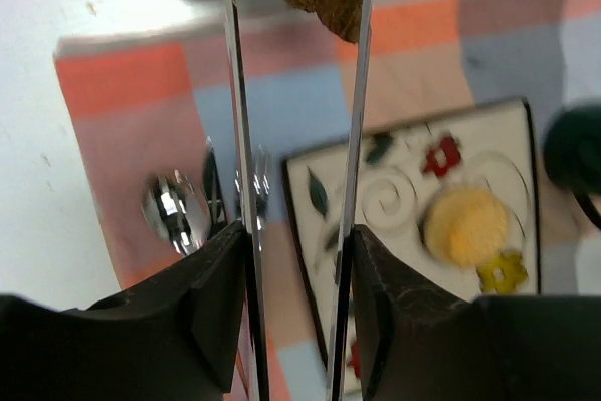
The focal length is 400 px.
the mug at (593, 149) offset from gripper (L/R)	22.5 centimeters to the right
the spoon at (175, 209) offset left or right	8.5 centimeters to the left
